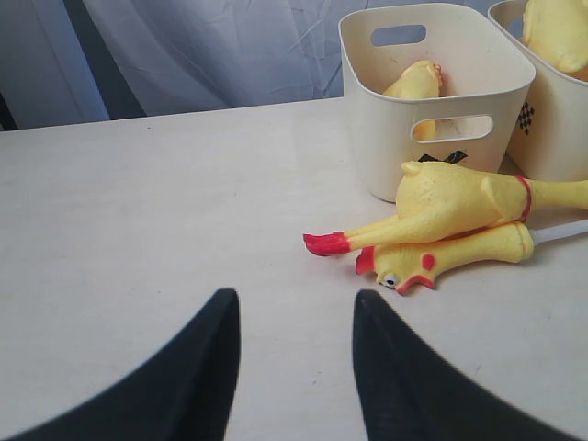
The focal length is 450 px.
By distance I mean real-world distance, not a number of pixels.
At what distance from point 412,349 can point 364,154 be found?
44.1cm

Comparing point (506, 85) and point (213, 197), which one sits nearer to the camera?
point (506, 85)

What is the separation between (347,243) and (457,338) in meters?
0.126

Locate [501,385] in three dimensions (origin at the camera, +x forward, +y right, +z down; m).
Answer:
(0.368, 0.168, 0.149)

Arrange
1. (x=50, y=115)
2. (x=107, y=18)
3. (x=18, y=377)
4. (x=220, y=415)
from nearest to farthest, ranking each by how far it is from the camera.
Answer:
1. (x=220, y=415)
2. (x=18, y=377)
3. (x=107, y=18)
4. (x=50, y=115)

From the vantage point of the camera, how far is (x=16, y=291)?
473 millimetres

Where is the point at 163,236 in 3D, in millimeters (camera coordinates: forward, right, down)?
(518, -148, 42)

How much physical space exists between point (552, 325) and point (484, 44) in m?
0.331

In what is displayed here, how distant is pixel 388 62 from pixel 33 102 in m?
0.812

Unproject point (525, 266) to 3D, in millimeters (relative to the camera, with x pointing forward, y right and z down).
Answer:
(453, 232, 66)

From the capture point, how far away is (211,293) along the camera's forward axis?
454 millimetres

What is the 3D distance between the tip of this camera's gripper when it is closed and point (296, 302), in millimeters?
326

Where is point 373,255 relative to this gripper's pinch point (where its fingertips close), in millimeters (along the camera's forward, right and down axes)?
(316, 76, 22)

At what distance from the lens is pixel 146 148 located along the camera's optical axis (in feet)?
2.156

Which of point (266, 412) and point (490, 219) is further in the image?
point (490, 219)

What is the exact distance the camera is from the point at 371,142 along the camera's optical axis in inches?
19.18

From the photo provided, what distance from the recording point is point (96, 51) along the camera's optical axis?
3.090 ft

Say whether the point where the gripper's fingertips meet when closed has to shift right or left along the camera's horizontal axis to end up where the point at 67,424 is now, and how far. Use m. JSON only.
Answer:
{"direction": "left", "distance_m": 0.032}

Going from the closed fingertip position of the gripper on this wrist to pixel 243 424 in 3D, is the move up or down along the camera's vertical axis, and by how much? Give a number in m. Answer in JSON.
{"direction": "down", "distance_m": 0.144}

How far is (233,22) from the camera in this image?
31.93 inches

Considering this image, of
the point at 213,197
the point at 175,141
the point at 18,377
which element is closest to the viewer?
the point at 18,377

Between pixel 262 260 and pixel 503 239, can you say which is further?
pixel 262 260

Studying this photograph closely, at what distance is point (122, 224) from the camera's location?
0.539 metres

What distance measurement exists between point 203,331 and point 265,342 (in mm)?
333

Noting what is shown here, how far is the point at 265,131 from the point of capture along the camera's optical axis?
2.193 feet

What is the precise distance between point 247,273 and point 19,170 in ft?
1.277

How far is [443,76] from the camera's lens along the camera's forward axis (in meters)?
0.641
